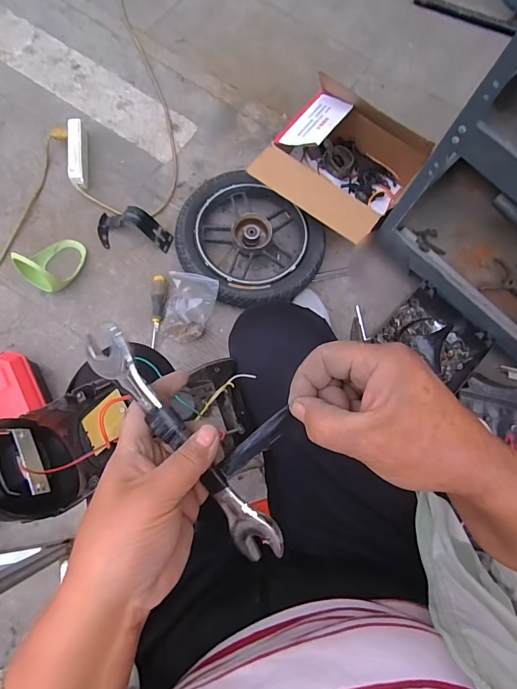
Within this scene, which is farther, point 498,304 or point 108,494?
point 498,304

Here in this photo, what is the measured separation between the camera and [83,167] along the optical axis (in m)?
0.973

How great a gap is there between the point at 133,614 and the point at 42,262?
91.7cm

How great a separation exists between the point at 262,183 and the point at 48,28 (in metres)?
0.886

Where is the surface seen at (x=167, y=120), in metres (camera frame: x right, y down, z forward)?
(-0.257, -0.629, 1.070)

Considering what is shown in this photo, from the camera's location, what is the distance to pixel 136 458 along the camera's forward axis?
0.249 m

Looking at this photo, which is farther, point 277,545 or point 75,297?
point 75,297

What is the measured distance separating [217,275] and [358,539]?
65.0 centimetres

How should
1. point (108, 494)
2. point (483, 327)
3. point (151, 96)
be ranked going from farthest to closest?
point (151, 96) → point (483, 327) → point (108, 494)

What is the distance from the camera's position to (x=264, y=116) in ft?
3.600

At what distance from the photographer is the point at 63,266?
93.7 cm

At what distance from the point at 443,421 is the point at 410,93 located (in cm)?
126.9

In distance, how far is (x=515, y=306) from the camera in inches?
35.21

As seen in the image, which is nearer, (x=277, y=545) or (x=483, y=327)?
(x=277, y=545)

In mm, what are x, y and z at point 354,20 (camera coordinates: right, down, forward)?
(299, -1010, 1187)

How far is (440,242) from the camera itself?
0.953 m

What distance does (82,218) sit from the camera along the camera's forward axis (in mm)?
979

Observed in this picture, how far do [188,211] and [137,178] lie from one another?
22.0cm

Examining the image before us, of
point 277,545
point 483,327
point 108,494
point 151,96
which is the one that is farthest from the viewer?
point 151,96

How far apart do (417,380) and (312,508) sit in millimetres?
254

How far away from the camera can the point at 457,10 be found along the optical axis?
1.193m

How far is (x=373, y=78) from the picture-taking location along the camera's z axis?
3.758ft

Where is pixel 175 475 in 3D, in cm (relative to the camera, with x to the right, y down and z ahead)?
(-5.0, 7.9, 23.1)
